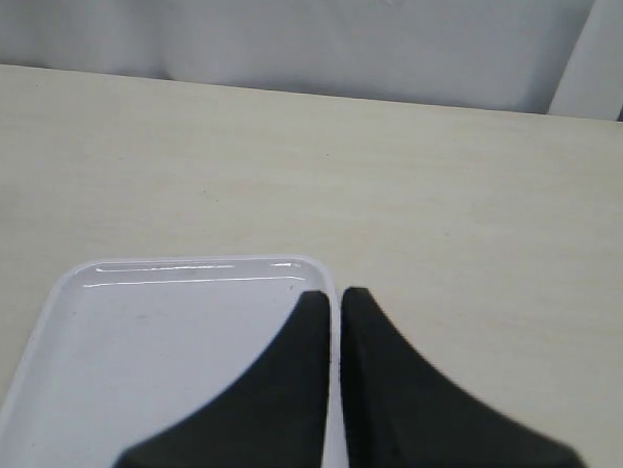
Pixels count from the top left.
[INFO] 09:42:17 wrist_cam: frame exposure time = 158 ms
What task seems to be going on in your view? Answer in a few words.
Unclear; perhaps reaching toward the tray
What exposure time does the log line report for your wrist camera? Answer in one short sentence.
The log line reports an exposure time of 158 ms.
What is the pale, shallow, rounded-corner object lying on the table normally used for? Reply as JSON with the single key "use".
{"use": "holding or carrying items"}
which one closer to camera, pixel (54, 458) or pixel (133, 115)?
pixel (54, 458)
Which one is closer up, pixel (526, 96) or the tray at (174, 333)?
the tray at (174, 333)
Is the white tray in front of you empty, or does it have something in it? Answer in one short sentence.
The part of the tray you can see is empty.
